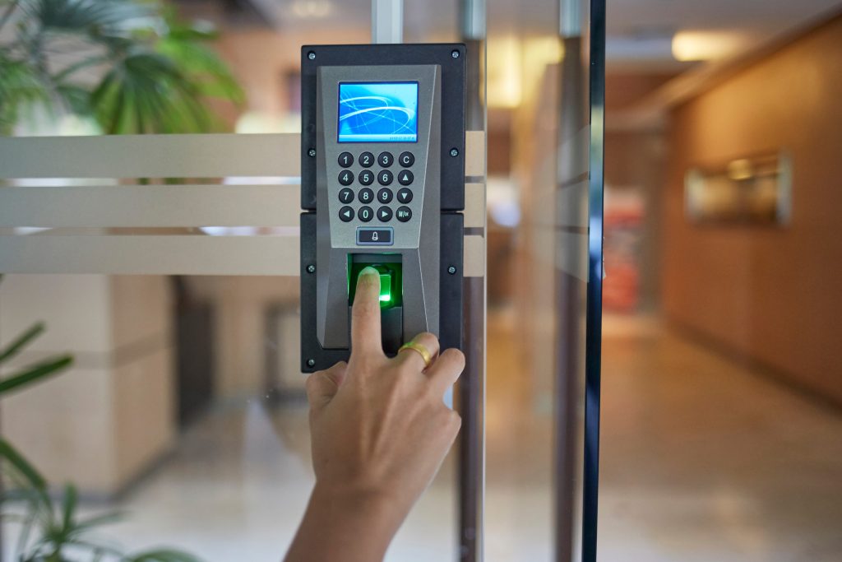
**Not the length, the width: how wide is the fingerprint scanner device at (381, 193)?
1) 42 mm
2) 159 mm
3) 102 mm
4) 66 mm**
3) 102 mm

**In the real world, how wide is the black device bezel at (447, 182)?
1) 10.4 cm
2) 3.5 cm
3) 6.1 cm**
1) 10.4 cm

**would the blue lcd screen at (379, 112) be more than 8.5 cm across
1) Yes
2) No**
2) No

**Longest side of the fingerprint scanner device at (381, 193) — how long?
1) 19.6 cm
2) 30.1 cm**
1) 19.6 cm

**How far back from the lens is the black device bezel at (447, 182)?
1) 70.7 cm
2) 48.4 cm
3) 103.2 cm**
1) 70.7 cm

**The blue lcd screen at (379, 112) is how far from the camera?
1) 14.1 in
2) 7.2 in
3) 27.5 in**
3) 27.5 in

